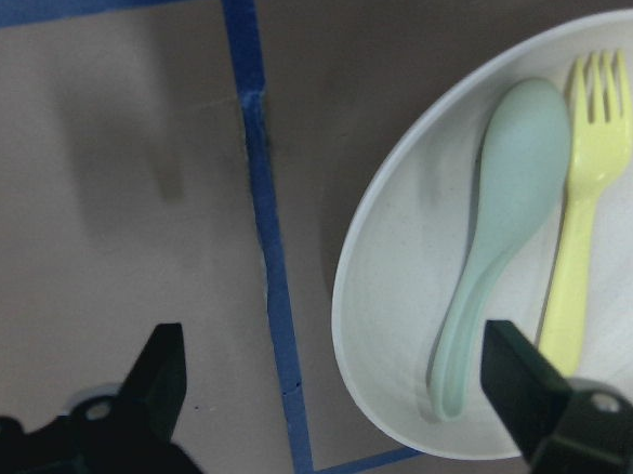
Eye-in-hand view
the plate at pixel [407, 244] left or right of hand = right
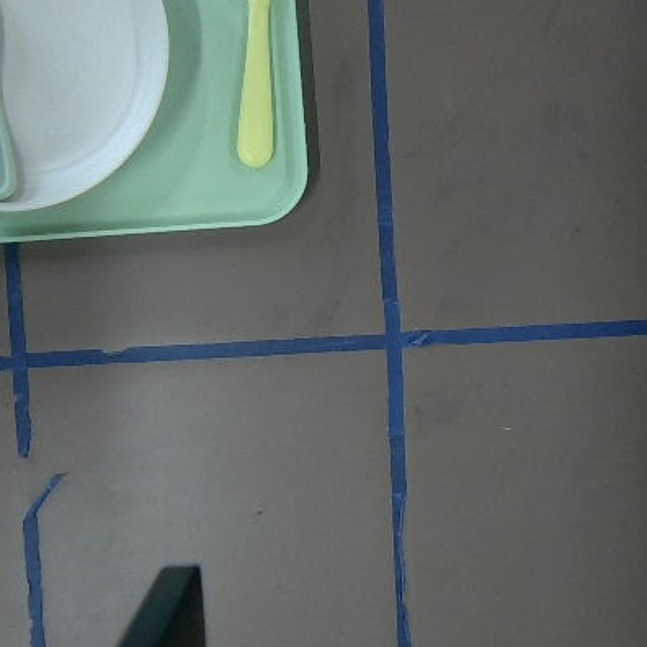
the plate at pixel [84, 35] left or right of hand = left
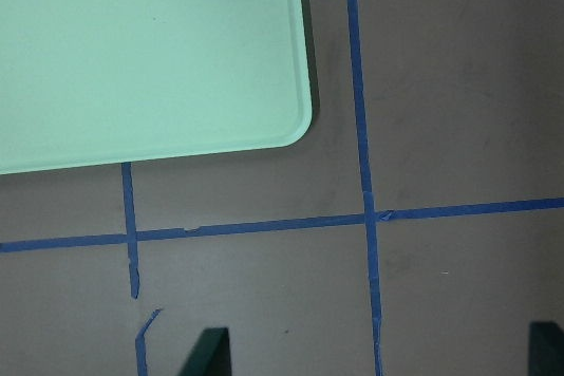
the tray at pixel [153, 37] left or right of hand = left
